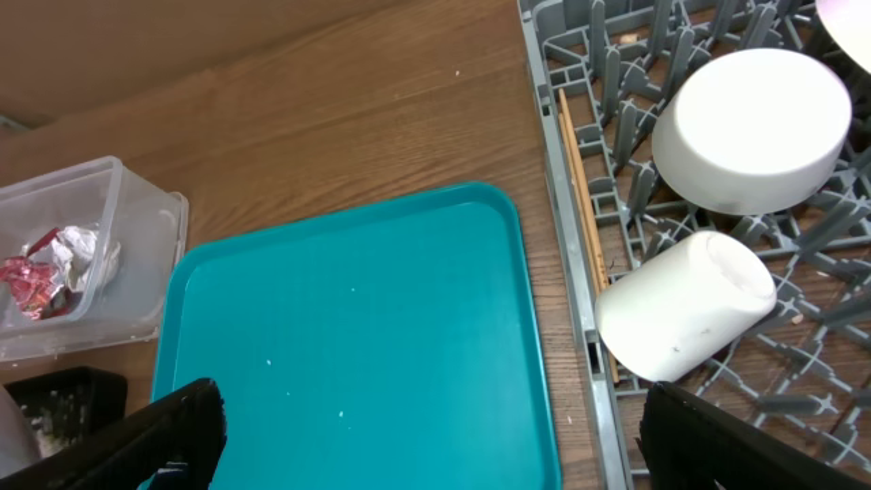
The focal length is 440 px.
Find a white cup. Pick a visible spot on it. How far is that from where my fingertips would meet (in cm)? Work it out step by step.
Where the fingertips would meet: at (430, 405), depth ≈ 9.5 cm
White cup: at (687, 301), depth ≈ 24.8 cm
Forward = object depth − fingertip depth = 24.8 − 9.5 = 15.3 cm
Right of the fingertips ≈ 14.5 cm
Down from the fingertips ≈ -0.2 cm
Total distance = √(forward² + right² + down²) = √(15.3² + 14.5² + (-0.2)²) = 21.1 cm
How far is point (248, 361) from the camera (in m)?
0.456
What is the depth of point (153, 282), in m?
0.498
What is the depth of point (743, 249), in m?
0.259
